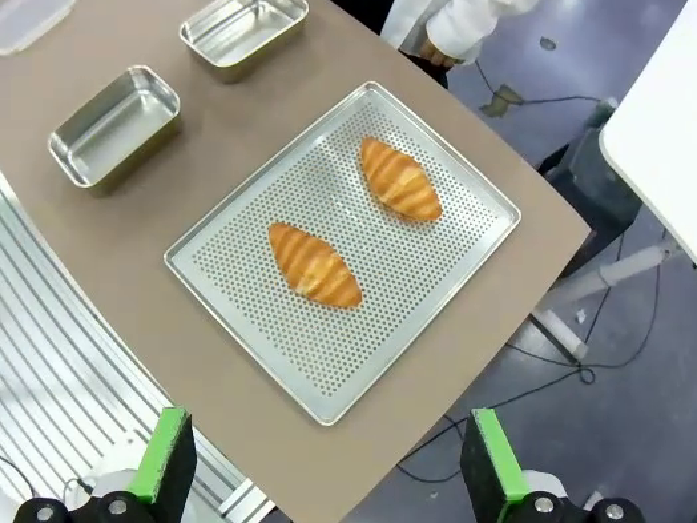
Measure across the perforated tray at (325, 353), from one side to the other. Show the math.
Actual span: about 30.7 cm
Opposite edges: (266, 164), (426, 323)
Span in pixels = sqrt((426 - 266)^2 + (323 - 164)^2) = 226 px
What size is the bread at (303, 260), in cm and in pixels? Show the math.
Actual span: about 14.3 cm
Opposite edges: (270, 227), (350, 307)
Span in pixels = sqrt((350 - 270)^2 + (307 - 227)^2) = 113 px
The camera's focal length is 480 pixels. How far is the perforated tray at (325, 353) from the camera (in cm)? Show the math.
Depth = focal length * actual span / span in pixels = 480 * 30.7 / 226 = 65.2 cm
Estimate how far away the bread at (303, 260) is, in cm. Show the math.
Depth = focal length * actual span / span in pixels = 480 * 14.3 / 113 = 60.7 cm
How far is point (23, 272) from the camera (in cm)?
72.8
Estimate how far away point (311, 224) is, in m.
0.639
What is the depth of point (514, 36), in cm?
184.9
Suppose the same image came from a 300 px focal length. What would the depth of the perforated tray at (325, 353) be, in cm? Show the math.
Depth = focal length * actual span / span in pixels = 300 * 30.7 / 226 = 40.8 cm
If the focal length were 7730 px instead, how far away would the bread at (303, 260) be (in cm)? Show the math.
Depth = focal length * actual span / span in pixels = 7730 * 14.3 / 113 = 978.2 cm
